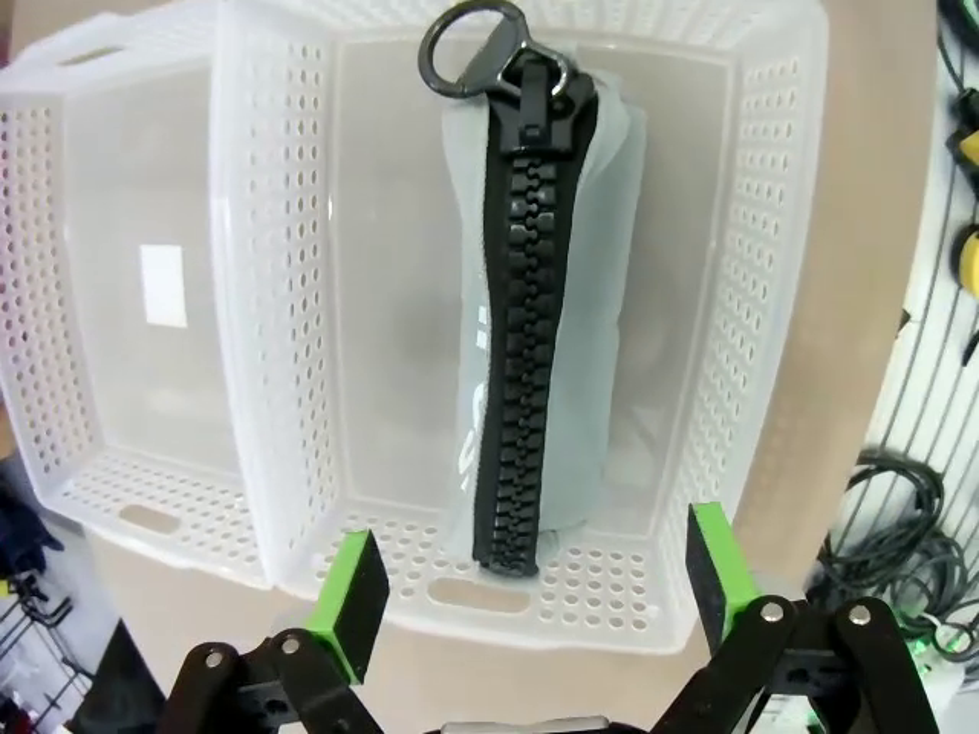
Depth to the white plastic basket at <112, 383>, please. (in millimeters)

About 329 mm.

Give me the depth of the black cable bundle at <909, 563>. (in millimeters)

About 417 mm.

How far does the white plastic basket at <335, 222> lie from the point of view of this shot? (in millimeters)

About 263 mm.

